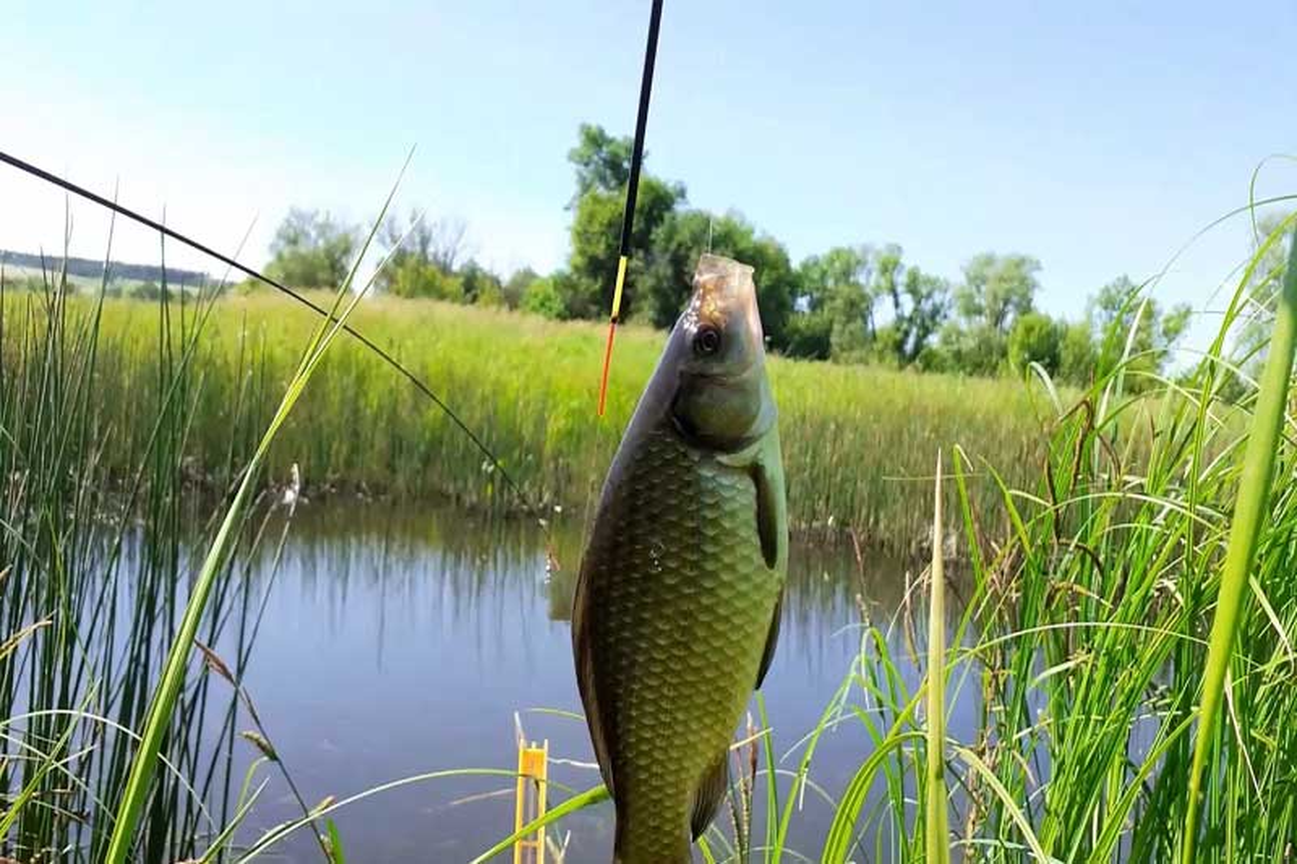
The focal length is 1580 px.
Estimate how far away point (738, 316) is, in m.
0.430
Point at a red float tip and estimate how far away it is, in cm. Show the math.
Location: (607, 367)
Endpoints: (600, 415), (613, 320)
Apparent size = √((613 − 600)² + (415 − 320)²) = 96 px
Physical size ≈ 2.7 cm
Distance = focal length × physical size ÷ apparent size = 1580 × 2.7 ÷ 96 = 44.4 cm
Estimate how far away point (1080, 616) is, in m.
0.624
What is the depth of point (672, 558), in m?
0.420
